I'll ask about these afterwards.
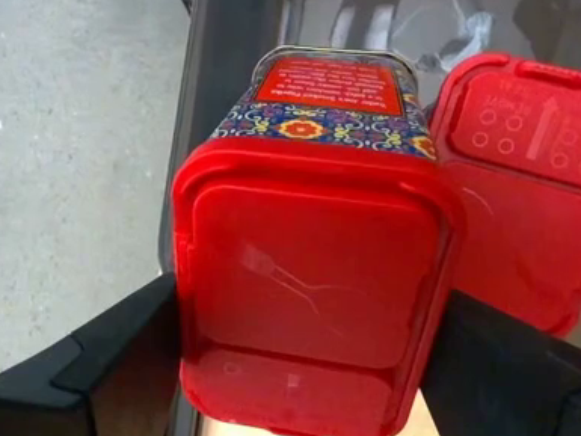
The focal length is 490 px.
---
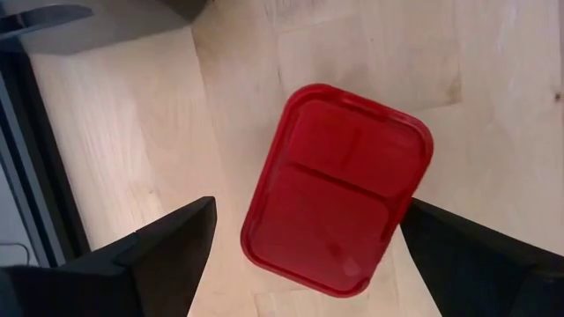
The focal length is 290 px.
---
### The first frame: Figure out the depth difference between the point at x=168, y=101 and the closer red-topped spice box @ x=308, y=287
39.3 in

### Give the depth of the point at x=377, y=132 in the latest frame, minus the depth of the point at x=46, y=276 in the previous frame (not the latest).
-42.4 in

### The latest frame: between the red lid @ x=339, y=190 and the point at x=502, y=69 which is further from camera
The point at x=502, y=69

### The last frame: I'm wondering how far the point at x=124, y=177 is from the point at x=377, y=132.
6.7 in

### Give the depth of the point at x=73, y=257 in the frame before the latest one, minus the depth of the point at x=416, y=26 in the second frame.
39.4 in

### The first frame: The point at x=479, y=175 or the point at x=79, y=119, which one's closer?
The point at x=479, y=175

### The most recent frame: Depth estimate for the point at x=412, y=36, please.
5.9 in

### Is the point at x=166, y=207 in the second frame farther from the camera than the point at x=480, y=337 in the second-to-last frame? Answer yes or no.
Yes

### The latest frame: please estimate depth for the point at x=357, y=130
3.5 in

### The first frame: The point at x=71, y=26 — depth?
43.3 in

